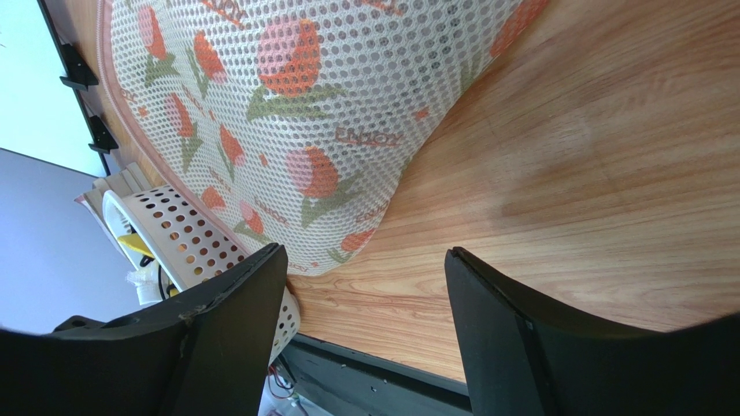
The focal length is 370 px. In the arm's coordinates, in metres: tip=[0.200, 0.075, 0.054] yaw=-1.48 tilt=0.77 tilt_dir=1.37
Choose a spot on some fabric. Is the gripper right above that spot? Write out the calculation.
Fabric: at (284, 97)
Spot straight below the gripper: (429, 198)
Offset right in the image ~ -0.024 m
Offset up in the image ~ 0.060 m
Image right, in the arm's axes = (cos(yaw), sin(yaw)) = (cos(-1.48), sin(-1.48)) = (0.091, -0.996)
Image up, in the arm's axes = (-sin(yaw), cos(yaw)) = (0.996, 0.091)
Move = offset right * image right + offset up * image up = -0.024 * (0.091, -0.996) + 0.060 * (0.996, 0.091) = (0.058, 0.029) m
New position = tip + move = (0.200, 0.075) + (0.058, 0.029) = (0.258, 0.104) m
Distance to move = sqrt(0.058**2 + 0.029**2) = 0.065 m
Lined up (within 0.02 m)? 0.065 >= 0.02, so no
